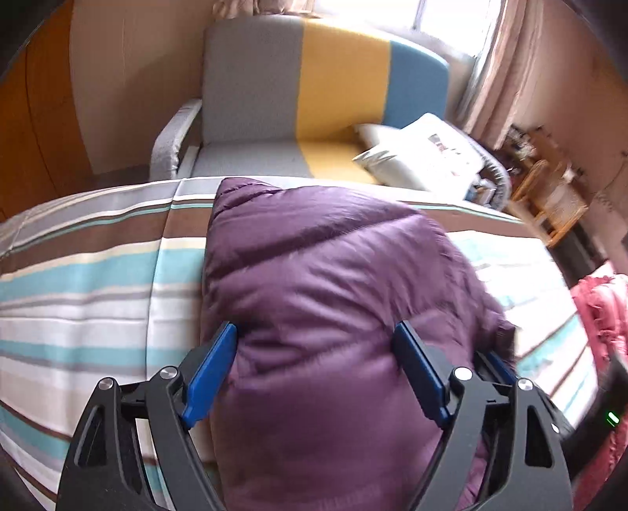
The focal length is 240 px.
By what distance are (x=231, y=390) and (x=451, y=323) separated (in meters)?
0.139

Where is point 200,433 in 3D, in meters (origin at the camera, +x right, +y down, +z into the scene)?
(-0.081, 0.125, 0.130)

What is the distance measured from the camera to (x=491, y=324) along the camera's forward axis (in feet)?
0.532

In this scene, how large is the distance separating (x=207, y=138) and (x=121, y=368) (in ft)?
3.006

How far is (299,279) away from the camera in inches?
5.07

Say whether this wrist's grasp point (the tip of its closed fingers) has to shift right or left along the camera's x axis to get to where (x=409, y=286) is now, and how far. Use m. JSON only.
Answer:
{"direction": "right", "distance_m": 0.060}

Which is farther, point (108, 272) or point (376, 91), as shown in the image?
point (376, 91)

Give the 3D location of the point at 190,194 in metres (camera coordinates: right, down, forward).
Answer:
(-0.164, -0.092, 0.291)

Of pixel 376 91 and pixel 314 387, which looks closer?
pixel 314 387

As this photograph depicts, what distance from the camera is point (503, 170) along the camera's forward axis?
718 millimetres

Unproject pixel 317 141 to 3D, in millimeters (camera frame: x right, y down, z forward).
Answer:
(26, -487, 890)

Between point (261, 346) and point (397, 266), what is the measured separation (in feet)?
0.296

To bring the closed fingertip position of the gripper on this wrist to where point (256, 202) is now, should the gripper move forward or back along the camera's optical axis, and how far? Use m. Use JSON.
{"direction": "forward", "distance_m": 0.042}

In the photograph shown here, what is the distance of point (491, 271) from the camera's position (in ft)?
0.980

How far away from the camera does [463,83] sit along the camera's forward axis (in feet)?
3.119

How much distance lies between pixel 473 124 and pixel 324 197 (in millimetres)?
1537

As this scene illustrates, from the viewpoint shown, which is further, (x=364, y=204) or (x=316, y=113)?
(x=316, y=113)

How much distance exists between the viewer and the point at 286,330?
115mm

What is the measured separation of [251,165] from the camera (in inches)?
28.29

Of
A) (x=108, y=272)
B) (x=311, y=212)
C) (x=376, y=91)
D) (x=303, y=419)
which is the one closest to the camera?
(x=303, y=419)

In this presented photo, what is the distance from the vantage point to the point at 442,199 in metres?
0.391

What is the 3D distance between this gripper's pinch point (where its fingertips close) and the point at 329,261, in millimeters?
37

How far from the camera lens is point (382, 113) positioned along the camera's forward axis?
87.1 centimetres

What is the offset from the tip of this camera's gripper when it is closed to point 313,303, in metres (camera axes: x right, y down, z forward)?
(0.001, -0.014, -0.009)

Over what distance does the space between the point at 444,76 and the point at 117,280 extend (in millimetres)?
1392

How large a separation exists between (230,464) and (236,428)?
2.6 cm

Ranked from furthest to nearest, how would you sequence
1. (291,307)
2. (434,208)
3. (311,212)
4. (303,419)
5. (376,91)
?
(376,91) > (434,208) > (311,212) > (291,307) > (303,419)
